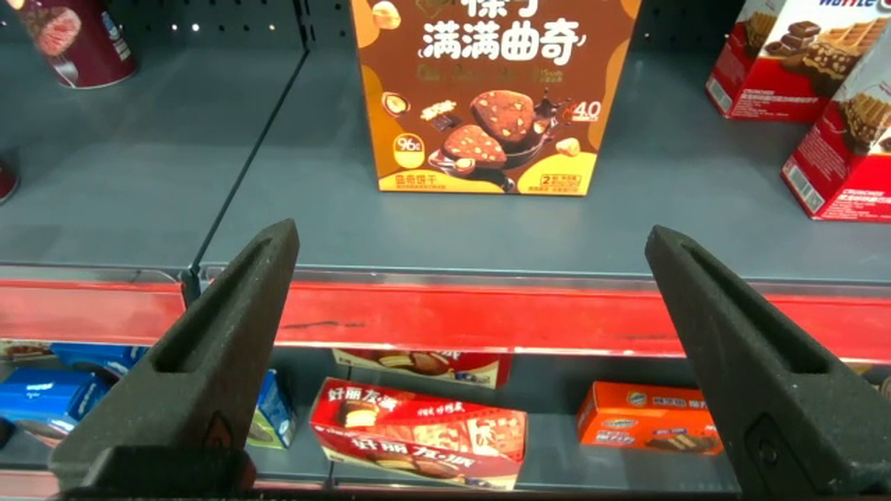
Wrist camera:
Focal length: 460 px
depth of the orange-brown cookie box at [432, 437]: 50.6 centimeters
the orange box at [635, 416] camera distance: 54.1 centimeters
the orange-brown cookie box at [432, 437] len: 24.2 centimeters
